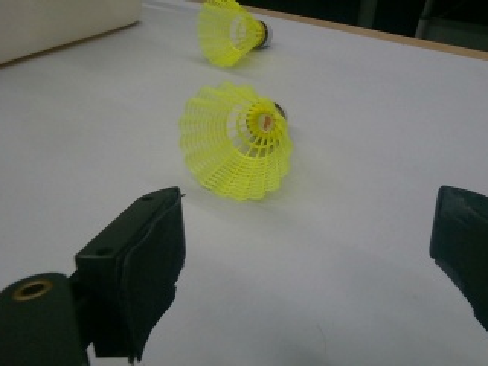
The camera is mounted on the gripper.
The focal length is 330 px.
breadth of the yellow shuttlecock at pixel (x=235, y=139) (centimetres) = 6.2
